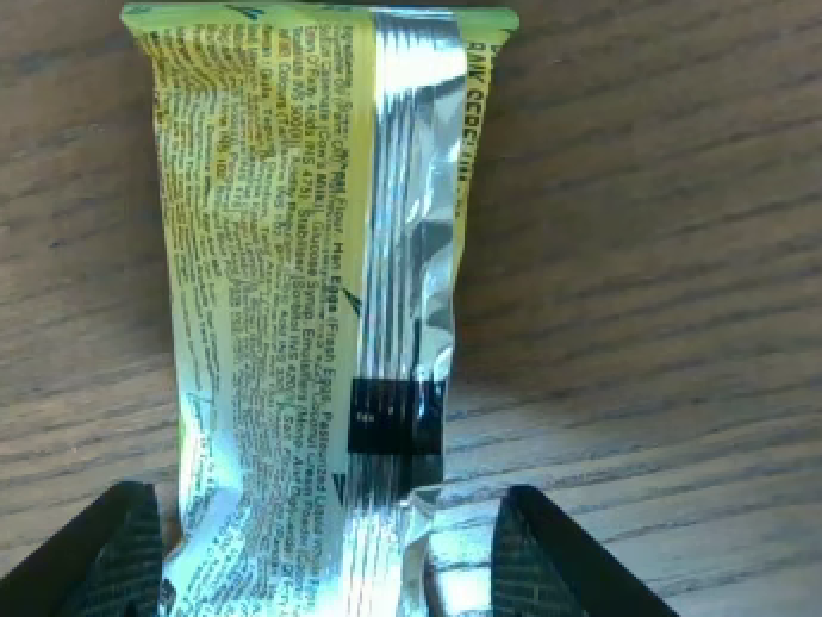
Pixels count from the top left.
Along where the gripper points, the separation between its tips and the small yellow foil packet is 2.9 centimetres.
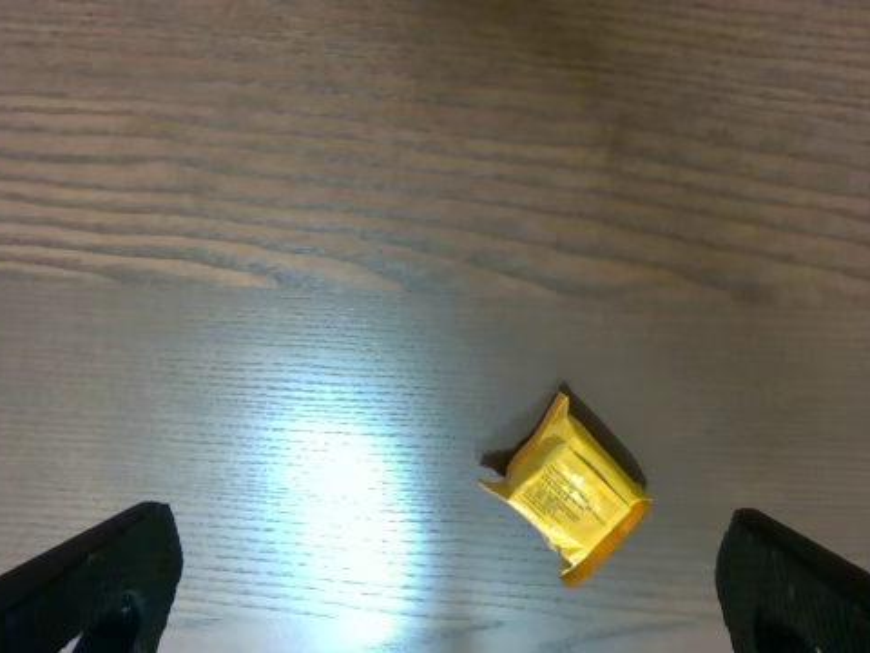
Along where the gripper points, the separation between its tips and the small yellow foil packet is 14.4 centimetres.
